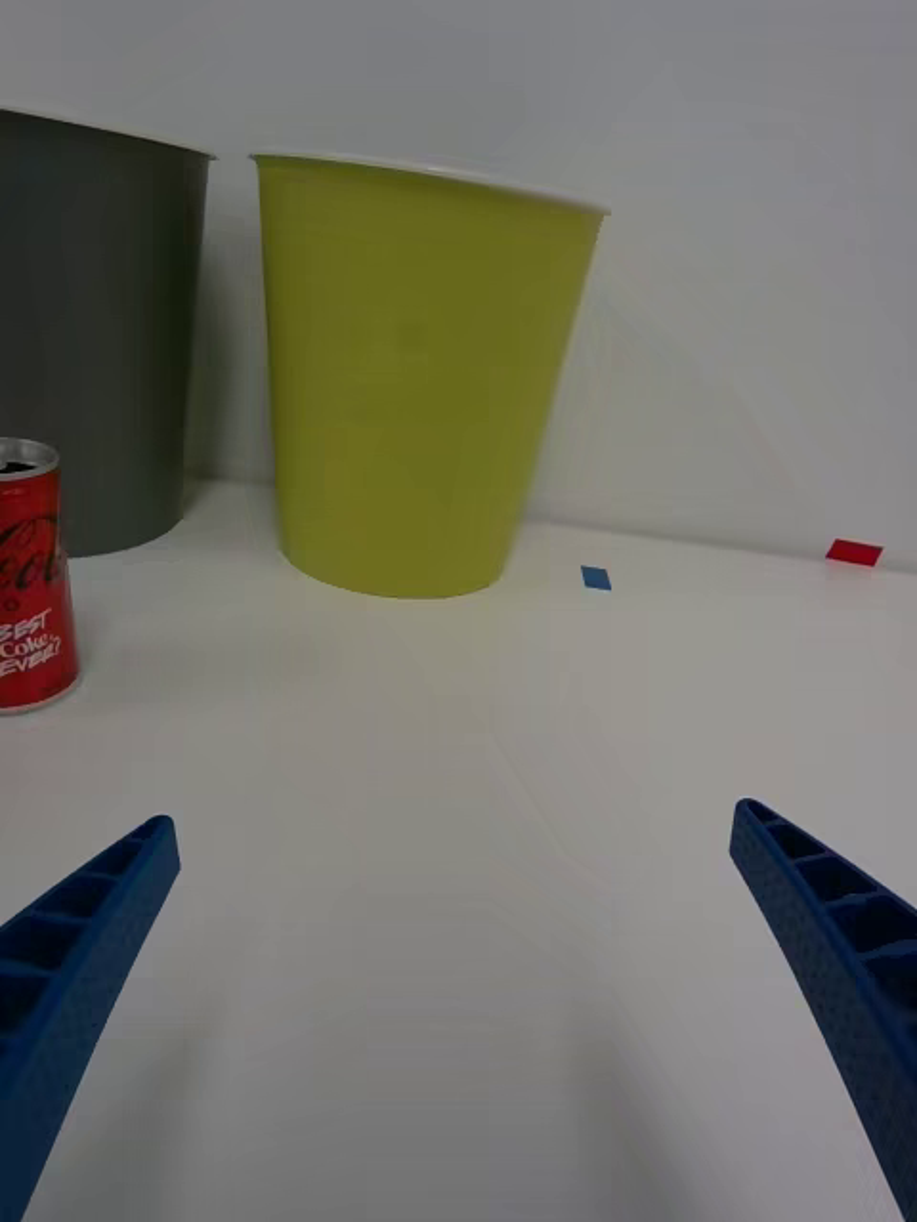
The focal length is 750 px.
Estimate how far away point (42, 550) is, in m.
0.290
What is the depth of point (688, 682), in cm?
42.0
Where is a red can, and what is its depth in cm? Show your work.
Location: (31, 577)
Edge pixels: (40, 443), (40, 705)
Span in the image = 705 - 443 = 262 px
Physical span: about 10.9 cm
Depth = focal length * physical span / span in the image = 750 * 10.9 / 262 = 31.2 cm
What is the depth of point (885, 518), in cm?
62.4
